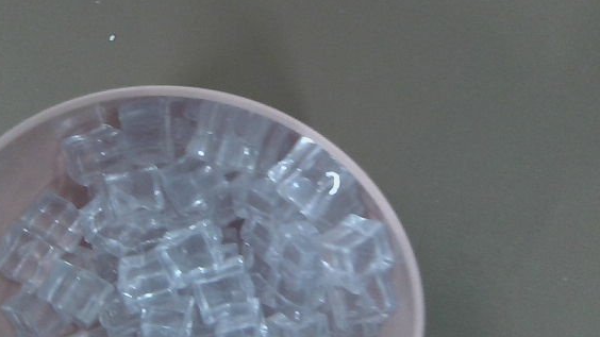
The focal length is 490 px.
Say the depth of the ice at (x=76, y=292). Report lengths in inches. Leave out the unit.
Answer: 9.3
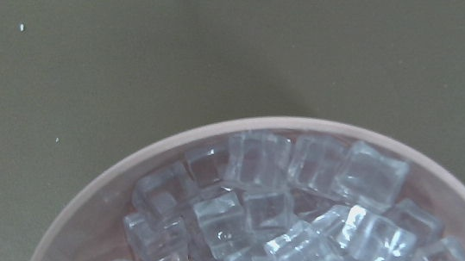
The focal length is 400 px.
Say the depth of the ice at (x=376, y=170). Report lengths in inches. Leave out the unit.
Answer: 7.4
